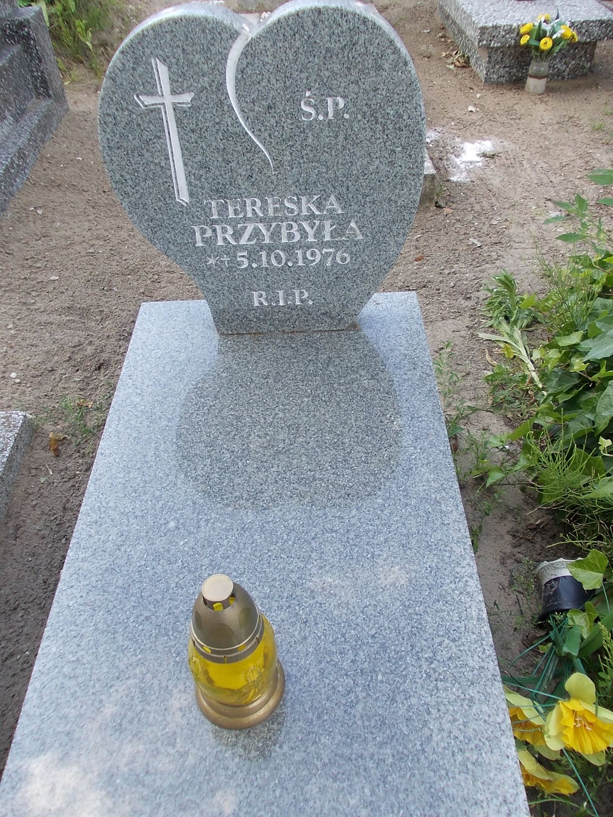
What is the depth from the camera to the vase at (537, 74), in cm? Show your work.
Opposite edges: (540, 58), (532, 94)
Physical size across the view: about 15.1 cm
Apparent size = sqrt((540 - 532)^2 + (94 - 58)^2) = 37 px
Focal length: about 660 px
Distance = focal length * physical size / apparent size = 660 * 15.1 / 37 = 269.4 cm
